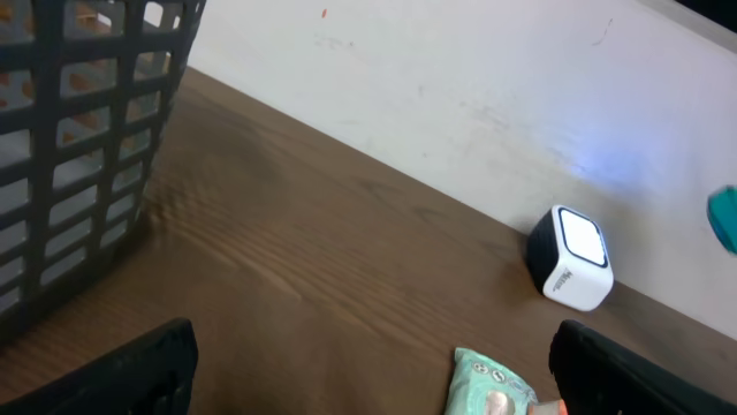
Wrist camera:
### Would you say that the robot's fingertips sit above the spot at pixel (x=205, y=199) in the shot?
No.

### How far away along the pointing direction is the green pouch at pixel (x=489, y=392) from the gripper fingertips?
4.8 in.

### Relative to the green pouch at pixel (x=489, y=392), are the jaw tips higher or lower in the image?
Higher.

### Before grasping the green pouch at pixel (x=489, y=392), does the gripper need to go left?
No.

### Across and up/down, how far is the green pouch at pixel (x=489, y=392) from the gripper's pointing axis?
Right 3.6 in, down 7.1 in.

